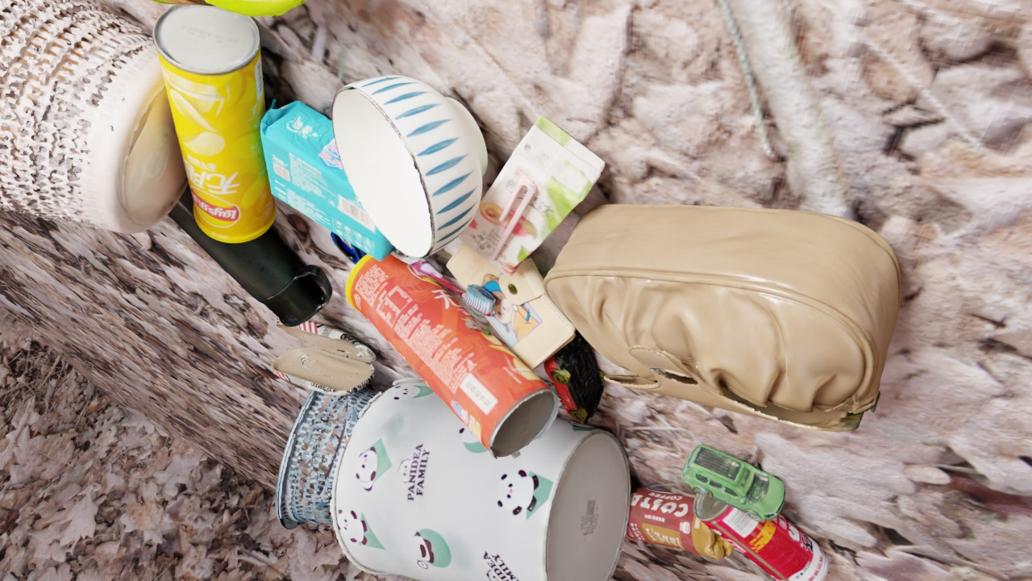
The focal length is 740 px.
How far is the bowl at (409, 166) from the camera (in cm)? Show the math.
Endpoints: (409, 77), (410, 257)
True size: about 11.6 cm
Size in the image = sqrt((410 - 409)^2 + (257 - 77)^2) = 180 px
Distance = focal length * true size / size in the image = 740 * 11.6 / 180 = 47.7 cm
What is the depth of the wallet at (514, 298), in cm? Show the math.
Endpoints: (450, 246), (539, 365)
True size: about 11.8 cm
Size in the image = sqrt((539 - 450)^2 + (365 - 246)^2) = 149 px
Distance = focal length * true size / size in the image = 740 * 11.8 / 149 = 58.6 cm
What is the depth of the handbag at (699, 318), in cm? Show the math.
Endpoints: (548, 270), (888, 347)
True size: about 21.1 cm
Size in the image = sqrt((888 - 548)^2 + (347 - 270)^2) = 349 px
Distance = focal length * true size / size in the image = 740 * 21.1 / 349 = 44.7 cm
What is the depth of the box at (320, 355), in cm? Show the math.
Endpoints: (278, 325), (375, 358)
True size: about 13.1 cm
Size in the image = sqrt((375 - 278)^2 + (358 - 325)^2) = 102 px
Distance = focal length * true size / size in the image = 740 * 13.1 / 102 = 95.0 cm
